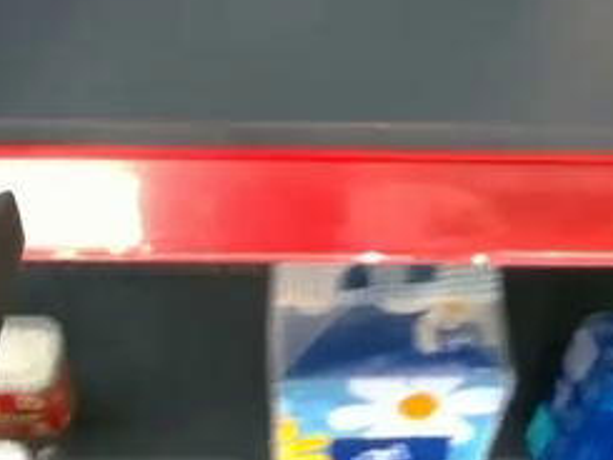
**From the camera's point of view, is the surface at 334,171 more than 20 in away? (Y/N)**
N

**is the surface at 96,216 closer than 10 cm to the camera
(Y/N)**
N

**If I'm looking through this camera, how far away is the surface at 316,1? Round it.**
Roughly 33 cm.

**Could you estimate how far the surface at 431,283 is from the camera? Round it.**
49 cm, roughly.

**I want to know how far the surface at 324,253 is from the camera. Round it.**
Somewhere near 28 cm.

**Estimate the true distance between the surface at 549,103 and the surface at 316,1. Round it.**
Estimated: 10 cm.

